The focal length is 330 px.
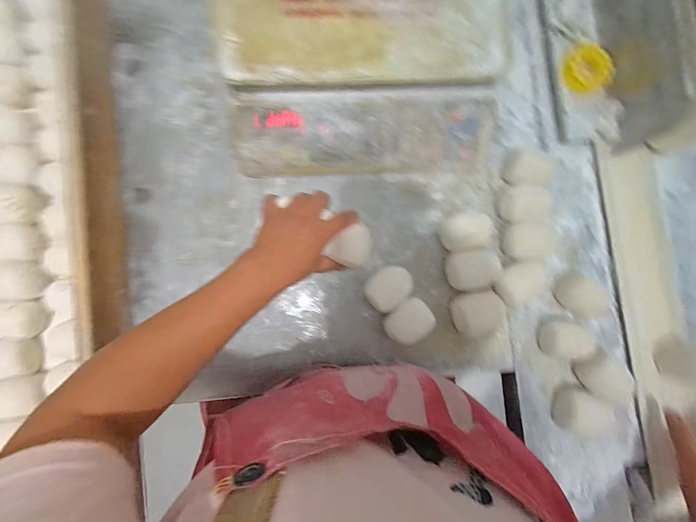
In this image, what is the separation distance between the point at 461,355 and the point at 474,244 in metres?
0.154

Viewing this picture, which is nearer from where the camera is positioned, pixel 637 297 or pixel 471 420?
pixel 471 420

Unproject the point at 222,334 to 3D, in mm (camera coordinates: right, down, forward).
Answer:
(-124, 73, 323)

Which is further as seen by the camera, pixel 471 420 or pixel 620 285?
pixel 620 285

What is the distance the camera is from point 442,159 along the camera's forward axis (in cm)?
44.1

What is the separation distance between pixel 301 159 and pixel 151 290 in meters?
0.264

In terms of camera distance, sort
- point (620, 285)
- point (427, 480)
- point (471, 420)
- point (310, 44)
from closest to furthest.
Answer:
1. point (427, 480)
2. point (471, 420)
3. point (310, 44)
4. point (620, 285)

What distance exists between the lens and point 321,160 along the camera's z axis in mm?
432

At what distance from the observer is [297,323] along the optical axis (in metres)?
0.440

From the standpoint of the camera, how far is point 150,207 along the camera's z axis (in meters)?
0.441

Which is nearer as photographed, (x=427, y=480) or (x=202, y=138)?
(x=427, y=480)

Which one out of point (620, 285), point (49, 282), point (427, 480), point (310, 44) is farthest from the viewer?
point (620, 285)

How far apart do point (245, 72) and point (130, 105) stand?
0.675 feet

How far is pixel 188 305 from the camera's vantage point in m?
0.307

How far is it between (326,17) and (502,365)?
49.4cm

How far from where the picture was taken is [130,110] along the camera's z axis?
450 mm

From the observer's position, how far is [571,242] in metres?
0.461

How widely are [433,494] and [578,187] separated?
0.455 meters

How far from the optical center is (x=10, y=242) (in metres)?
0.411

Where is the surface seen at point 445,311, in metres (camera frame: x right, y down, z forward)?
(0.133, 0.069, 0.443)

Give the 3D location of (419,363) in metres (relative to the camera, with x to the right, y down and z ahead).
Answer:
(0.099, 0.141, 0.447)

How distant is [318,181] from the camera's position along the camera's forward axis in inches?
17.51

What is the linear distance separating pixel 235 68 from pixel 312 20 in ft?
0.346
